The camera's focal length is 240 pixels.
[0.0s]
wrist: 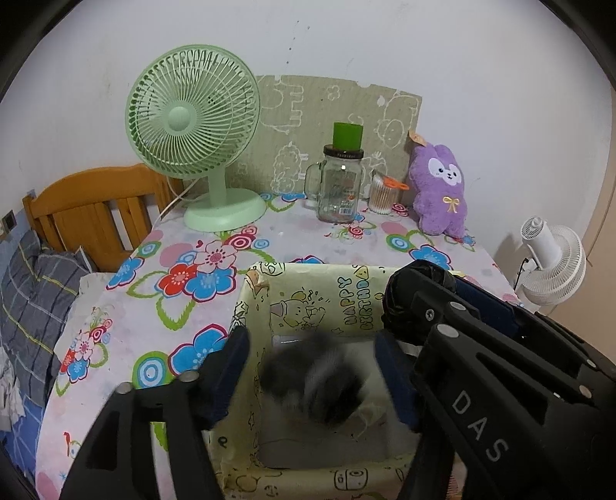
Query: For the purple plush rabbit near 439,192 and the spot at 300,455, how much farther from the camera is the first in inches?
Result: 10.6 inches.
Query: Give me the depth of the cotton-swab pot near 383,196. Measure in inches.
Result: 18.5 inches.
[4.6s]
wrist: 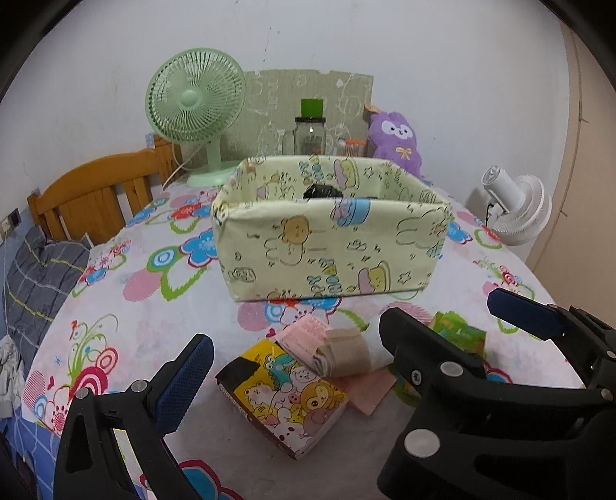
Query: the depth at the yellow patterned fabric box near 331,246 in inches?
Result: 7.1 inches.
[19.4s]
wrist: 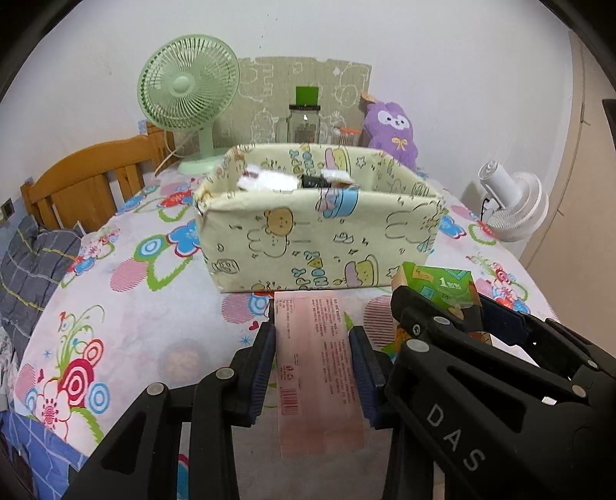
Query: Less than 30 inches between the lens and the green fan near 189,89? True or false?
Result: True.
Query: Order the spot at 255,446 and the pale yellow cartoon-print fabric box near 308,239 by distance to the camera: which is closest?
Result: The spot at 255,446.
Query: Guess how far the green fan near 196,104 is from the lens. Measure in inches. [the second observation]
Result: 13.0 inches.
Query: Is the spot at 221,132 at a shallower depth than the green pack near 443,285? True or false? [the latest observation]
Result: False.
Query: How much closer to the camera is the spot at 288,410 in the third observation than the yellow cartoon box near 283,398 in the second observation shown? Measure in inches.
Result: 1.3 inches.
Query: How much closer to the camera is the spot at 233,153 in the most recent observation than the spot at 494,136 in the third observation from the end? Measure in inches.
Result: 6.9 inches.
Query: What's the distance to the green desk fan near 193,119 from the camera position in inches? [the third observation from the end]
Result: 9.4 inches.
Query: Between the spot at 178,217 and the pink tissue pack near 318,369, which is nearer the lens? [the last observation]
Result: The pink tissue pack near 318,369.
